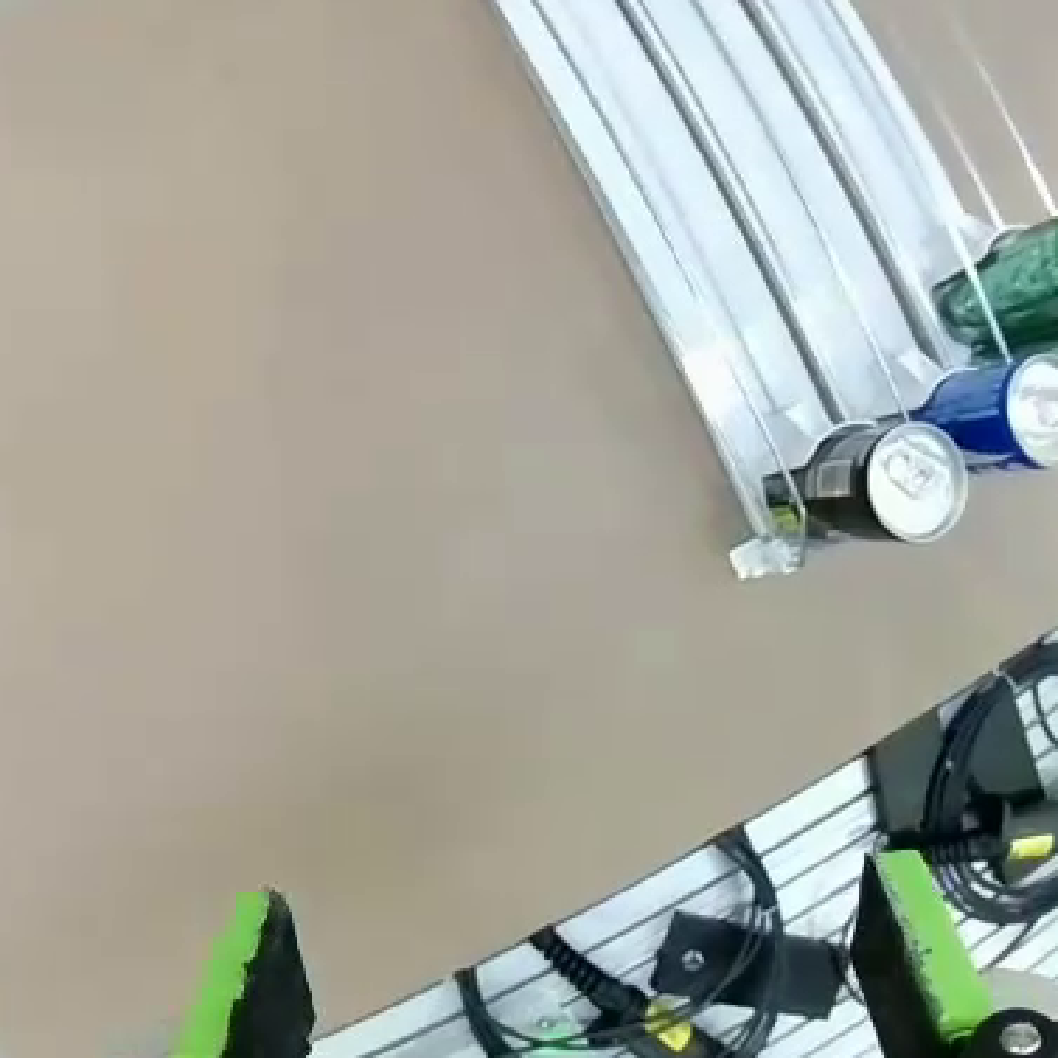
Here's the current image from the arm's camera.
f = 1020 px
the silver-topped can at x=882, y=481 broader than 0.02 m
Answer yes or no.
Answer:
Yes
